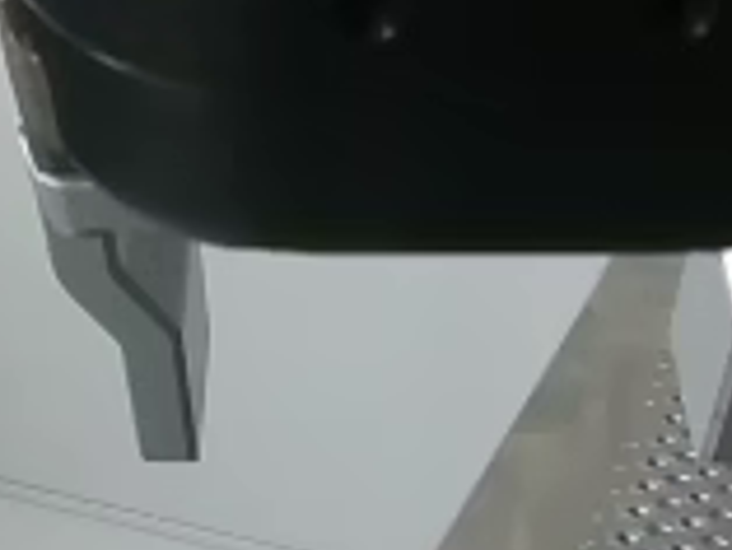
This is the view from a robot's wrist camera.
Give me the depth of the spot at pixel (193, 538). (in centimetres) Tell me briefly.
Close to 163 centimetres.
The spot at pixel (524, 365) — depth? (in centimetres) Tell me briefly.
Maybe 141 centimetres.
Distance of the spot at pixel (95, 482) from the lens? (in centimetres) Tell me briefly.
The spot at pixel (95, 482) sits about 166 centimetres away.
From where this photo was taken, how far away is the spot at pixel (491, 375)? (in centimetres) Tell me briefly.
Close to 142 centimetres.
Check whether the distance from the camera to the spot at pixel (375, 272) exceeds 67 centimetres.
Yes
Checking: how far is the spot at pixel (230, 524) from my camera right now? (in centimetres) Tell me briefly.
The camera is 161 centimetres from the spot at pixel (230, 524).
Guess how far the spot at pixel (655, 76) is from the lens. (in centimetres) Tell me briefly.
Looks like 9 centimetres.
Give me the direct distance from the spot at pixel (524, 365) to the spot at pixel (655, 76). (in centimetres) Tell me briefly.
Close to 133 centimetres.
